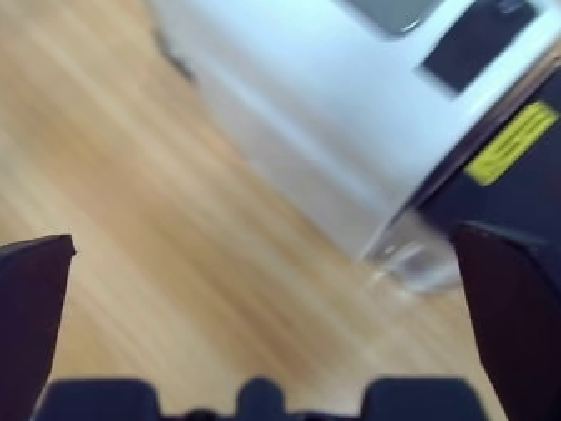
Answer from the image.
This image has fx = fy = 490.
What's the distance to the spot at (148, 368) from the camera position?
37.7 centimeters or so.

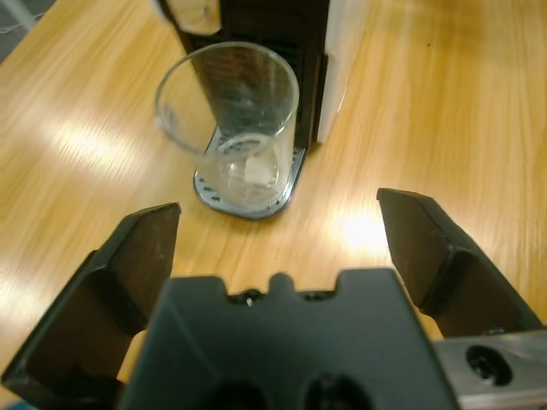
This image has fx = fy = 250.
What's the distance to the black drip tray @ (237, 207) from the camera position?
19.5 centimeters or so.

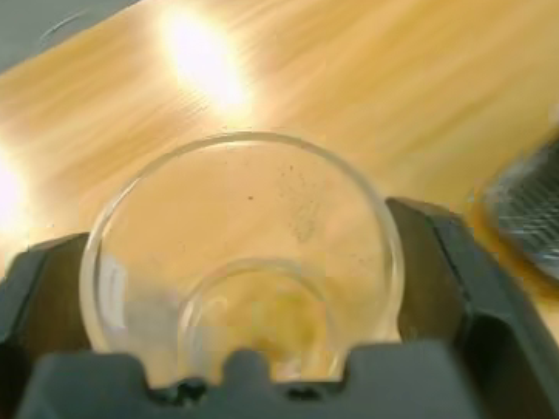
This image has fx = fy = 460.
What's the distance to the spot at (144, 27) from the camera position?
41.0 centimeters or so.

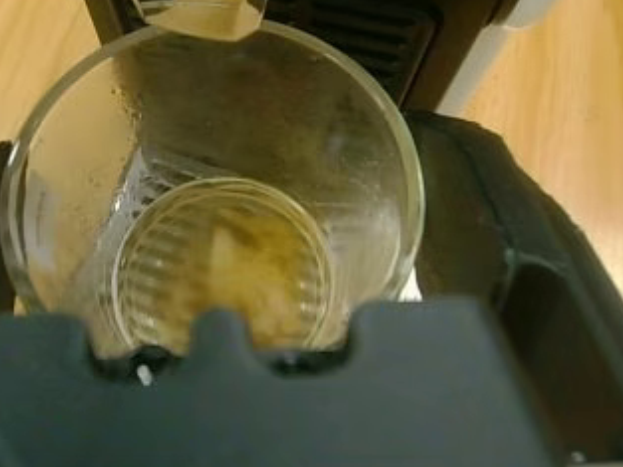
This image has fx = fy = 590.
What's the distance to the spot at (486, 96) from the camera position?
24.3 centimeters or so.

